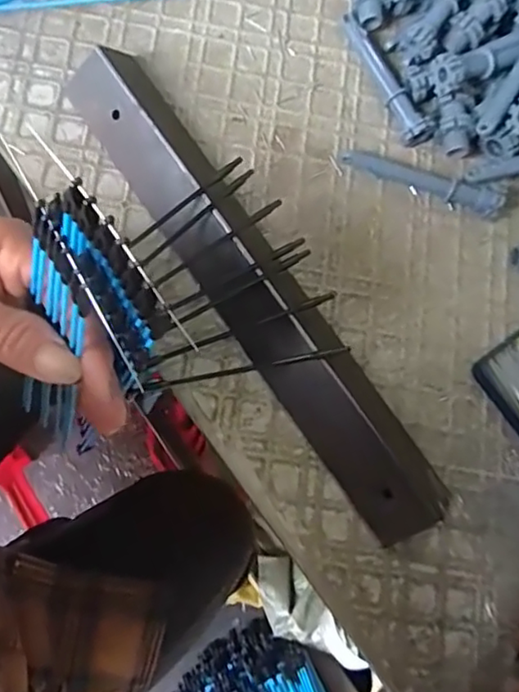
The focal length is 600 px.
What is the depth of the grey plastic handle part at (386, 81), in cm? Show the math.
Opposite edges: (350, 13), (421, 142)
True span ≈ 9.2 cm
Span in the image = sqrt((421 - 350)^2 + (142 - 13)^2) = 147 px
Depth = focal length * true span / span in the image = 600 * 9.2 / 147 = 37.6 cm
